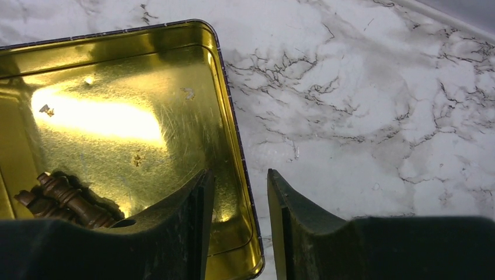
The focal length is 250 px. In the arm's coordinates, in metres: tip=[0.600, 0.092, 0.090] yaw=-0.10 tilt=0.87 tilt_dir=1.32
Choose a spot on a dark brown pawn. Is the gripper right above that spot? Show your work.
Dark brown pawn: at (42, 206)
Where the gripper would land: (230, 163)
Error right in the picture ≈ -0.133 m
Error up in the picture ≈ -0.025 m
Picture right, in the arm's axes = (cos(yaw), sin(yaw)) = (cos(-0.10), sin(-0.10)) = (0.995, -0.100)
Picture up, in the arm's axes = (-sin(yaw), cos(yaw)) = (0.100, 0.995)
Move = error right × picture right + error up × picture up = -0.133 × (0.995, -0.100) + (-0.025) × (0.100, 0.995) = (-0.135, -0.012) m
New position = tip + move = (0.600, 0.092) + (-0.135, -0.012) = (0.465, 0.080) m
Distance to move = √((-0.135)² + (-0.012)²) = 0.136 m
Lined up (within 0.02 m)? 0.136 ≥ 0.02, so no
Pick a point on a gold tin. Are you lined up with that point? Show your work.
Gold tin: at (117, 116)
Where the gripper would land: (230, 163)
Error right in the picture ≈ -0.086 m
Error up in the picture ≈ 0.039 m
Picture right, in the arm's axes = (cos(yaw), sin(yaw)) = (cos(-0.10), sin(-0.10)) = (0.995, -0.100)
Picture up, in the arm's axes = (-sin(yaw), cos(yaw)) = (0.100, 0.995)
Move = error right × picture right + error up × picture up = -0.086 × (0.995, -0.100) + 0.039 × (0.100, 0.995) = (-0.082, 0.047) m
New position = tip + move = (0.600, 0.092) + (-0.082, 0.047) = (0.518, 0.139) m
Distance to move = √((-0.082)² + 0.047²) = 0.095 m
Lined up (within 0.02 m)? 0.095 ≥ 0.02, so no
